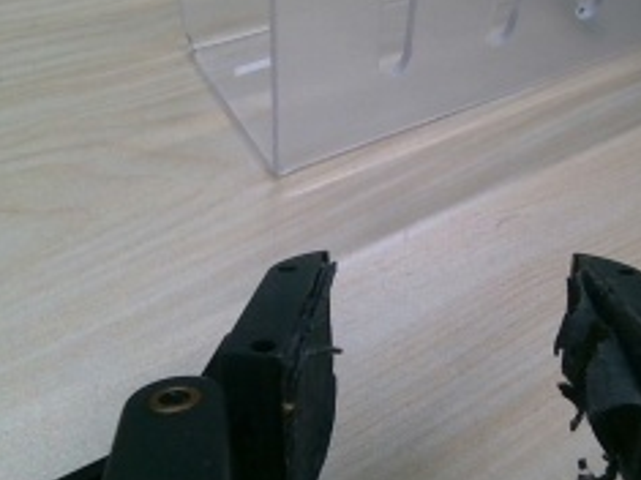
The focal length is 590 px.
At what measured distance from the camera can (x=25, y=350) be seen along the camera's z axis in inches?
5.70

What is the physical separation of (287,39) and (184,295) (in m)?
0.067

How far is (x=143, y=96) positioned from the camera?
0.197 meters

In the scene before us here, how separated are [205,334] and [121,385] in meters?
0.022

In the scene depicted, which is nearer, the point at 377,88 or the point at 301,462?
the point at 301,462

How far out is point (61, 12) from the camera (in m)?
0.220

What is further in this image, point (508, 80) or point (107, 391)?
point (508, 80)

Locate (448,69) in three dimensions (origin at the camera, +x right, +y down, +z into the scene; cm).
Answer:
(3.9, -5.1, 17.6)

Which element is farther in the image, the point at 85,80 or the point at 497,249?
the point at 85,80

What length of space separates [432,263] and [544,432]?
0.177 ft

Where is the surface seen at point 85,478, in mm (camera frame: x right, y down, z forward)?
(-27, 27, 70)

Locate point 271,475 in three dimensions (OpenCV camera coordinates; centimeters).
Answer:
(-0.6, 3.0, 7.6)

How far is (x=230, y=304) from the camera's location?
0.154m

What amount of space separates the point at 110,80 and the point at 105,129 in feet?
0.073

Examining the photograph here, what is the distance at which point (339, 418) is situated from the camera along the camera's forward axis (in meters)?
0.137

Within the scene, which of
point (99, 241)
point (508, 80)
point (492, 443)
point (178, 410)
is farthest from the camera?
point (508, 80)

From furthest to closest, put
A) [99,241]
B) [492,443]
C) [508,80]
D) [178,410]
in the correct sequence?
[508,80] > [99,241] > [492,443] > [178,410]

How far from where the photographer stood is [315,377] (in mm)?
87

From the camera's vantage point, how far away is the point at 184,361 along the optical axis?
0.473 feet

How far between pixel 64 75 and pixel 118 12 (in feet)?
0.118

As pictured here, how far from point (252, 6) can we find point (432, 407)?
0.145m

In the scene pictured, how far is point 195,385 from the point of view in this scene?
2.93 inches

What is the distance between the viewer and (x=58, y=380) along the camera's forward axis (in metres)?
0.141
